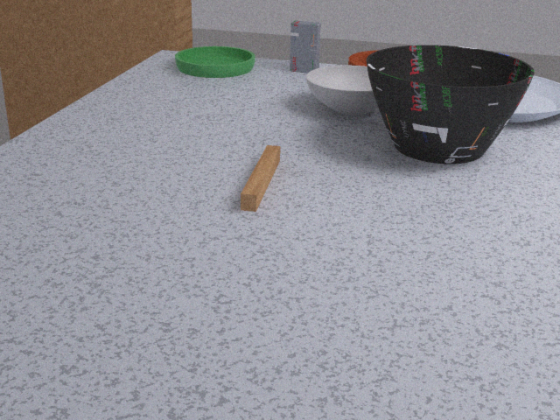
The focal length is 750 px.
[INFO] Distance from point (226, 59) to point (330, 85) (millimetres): 201
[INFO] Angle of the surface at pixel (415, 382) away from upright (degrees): 90
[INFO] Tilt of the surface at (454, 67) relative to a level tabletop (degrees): 72
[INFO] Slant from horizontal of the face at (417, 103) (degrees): 72
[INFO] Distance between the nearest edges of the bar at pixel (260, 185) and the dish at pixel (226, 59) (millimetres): 267
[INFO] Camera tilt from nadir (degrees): 65
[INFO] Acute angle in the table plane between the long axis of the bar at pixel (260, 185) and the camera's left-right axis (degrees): 80
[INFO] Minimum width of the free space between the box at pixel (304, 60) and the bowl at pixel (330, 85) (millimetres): 93
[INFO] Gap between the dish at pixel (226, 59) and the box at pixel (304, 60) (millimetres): 44
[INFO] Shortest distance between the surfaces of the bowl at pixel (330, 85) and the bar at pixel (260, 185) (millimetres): 122
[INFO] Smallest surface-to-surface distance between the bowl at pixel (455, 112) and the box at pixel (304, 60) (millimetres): 198
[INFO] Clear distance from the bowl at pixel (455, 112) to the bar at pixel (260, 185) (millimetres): 97
